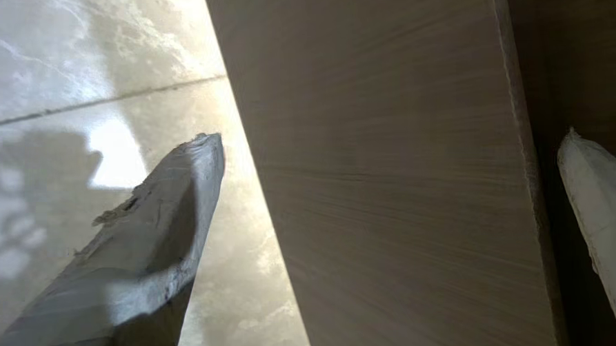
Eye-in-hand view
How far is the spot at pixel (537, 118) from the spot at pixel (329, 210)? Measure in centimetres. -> 12.3 centimetres
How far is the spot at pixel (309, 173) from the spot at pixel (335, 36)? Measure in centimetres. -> 7.9 centimetres
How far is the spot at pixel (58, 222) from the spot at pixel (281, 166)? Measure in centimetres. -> 30.5 centimetres
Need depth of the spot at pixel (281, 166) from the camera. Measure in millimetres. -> 261 millimetres
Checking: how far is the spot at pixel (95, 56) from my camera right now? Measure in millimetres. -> 474 millimetres
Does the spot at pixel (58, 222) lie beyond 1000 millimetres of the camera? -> No
